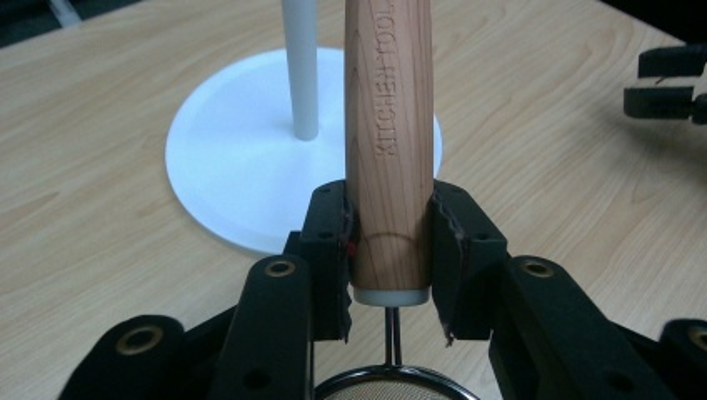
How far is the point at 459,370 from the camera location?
0.206 meters

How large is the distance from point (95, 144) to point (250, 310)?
29.5cm

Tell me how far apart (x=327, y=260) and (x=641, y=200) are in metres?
0.301

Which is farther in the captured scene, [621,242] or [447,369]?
[621,242]

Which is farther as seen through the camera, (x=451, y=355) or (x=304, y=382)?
(x=451, y=355)

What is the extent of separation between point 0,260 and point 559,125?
42.6 centimetres

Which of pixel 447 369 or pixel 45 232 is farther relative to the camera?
pixel 45 232

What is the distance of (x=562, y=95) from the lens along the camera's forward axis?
1.102ft

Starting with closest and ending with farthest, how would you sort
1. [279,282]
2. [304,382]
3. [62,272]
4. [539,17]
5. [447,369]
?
[304,382] < [279,282] < [447,369] < [62,272] < [539,17]

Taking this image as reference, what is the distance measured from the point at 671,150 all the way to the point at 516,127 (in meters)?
0.131

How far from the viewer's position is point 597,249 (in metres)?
0.252

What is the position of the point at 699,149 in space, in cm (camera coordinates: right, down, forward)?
(29.5, -4.4, 30.7)

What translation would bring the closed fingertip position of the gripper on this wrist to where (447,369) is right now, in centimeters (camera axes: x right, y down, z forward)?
(4.4, 9.5, 9.5)

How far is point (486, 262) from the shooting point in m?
0.077

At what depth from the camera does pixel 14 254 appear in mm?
232

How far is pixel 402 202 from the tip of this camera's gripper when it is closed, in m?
0.017

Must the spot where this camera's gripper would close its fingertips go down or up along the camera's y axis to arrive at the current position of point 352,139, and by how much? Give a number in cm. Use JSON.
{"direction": "up", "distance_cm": 1.8}

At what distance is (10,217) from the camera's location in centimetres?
24.5

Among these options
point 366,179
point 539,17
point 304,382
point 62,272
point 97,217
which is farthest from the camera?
point 539,17

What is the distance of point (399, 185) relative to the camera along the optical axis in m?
0.095

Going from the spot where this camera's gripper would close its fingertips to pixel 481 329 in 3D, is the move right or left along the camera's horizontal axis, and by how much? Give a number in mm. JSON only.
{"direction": "right", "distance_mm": 19}

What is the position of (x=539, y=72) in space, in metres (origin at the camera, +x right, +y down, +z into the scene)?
(0.182, -0.125, 0.352)

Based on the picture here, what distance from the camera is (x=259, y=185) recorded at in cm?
25.7

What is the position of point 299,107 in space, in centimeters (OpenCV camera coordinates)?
(-3.9, -6.6, 25.8)

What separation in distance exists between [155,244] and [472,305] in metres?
0.226

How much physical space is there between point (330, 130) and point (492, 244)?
0.227 metres

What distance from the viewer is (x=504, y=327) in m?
0.075
